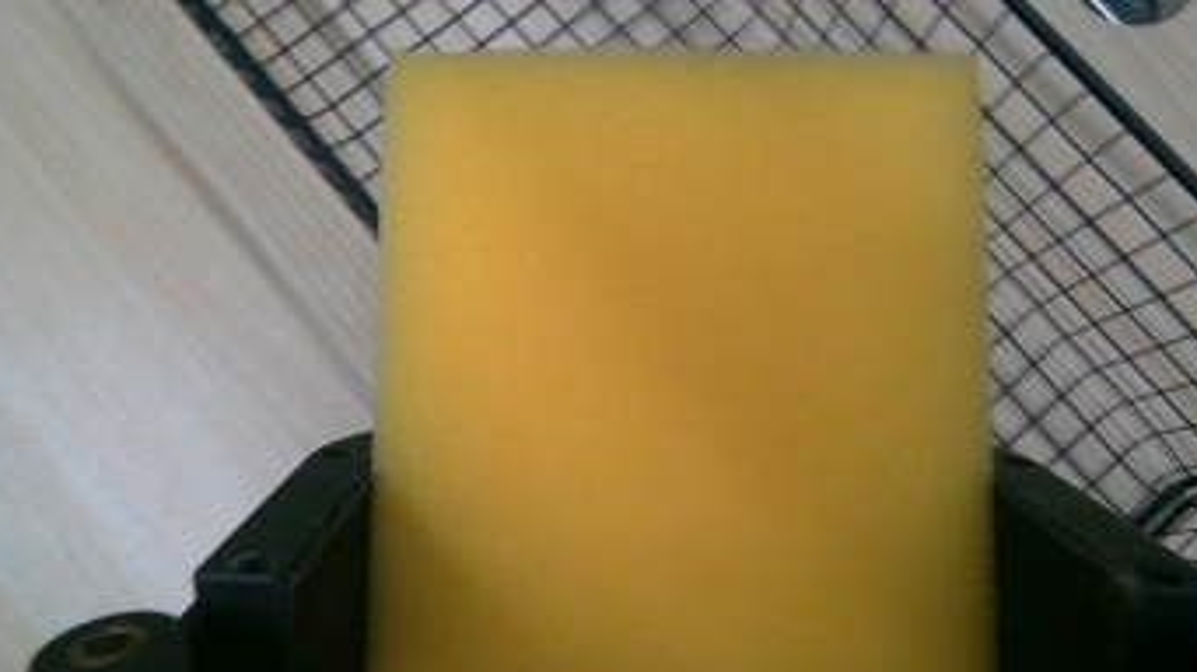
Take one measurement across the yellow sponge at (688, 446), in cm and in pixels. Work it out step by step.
Actual size ≈ 6.4 cm
Edges: (376, 446), (988, 446)
Apparent size = 988 − 376 = 612 px
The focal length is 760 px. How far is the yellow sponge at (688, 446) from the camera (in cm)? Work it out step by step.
Distance from the camera = focal length × actual size ÷ apparent size = 760 × 6.4 ÷ 612 = 7.9 cm
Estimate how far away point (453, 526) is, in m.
0.08
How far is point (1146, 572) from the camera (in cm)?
6.3
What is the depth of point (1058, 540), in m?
0.07
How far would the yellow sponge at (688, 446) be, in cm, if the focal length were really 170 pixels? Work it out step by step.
Distance from the camera = focal length × actual size ÷ apparent size = 170 × 6.4 ÷ 612 = 1.8 cm
